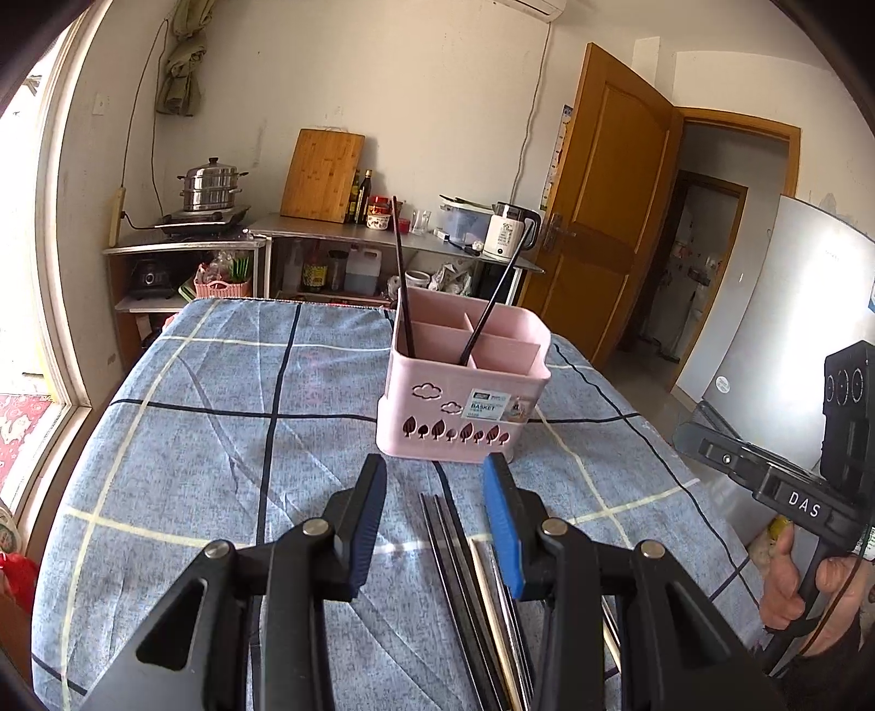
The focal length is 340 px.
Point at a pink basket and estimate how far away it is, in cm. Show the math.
Location: (444, 411)
Edges: (388, 367), (538, 398)
Size in the image = √((538 − 388)² + (398 − 367)²) = 153 px
True size ≈ 14.1 cm
Distance = focal length × true size ÷ size in the image = 340 × 14.1 ÷ 153 = 31.3 cm
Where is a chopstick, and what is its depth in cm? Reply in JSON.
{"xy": [402, 295], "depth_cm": 29.2}
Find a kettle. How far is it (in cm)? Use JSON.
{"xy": [512, 226], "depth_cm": 121.8}
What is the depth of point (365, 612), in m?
0.185
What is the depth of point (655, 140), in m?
1.154
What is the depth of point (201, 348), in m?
0.387
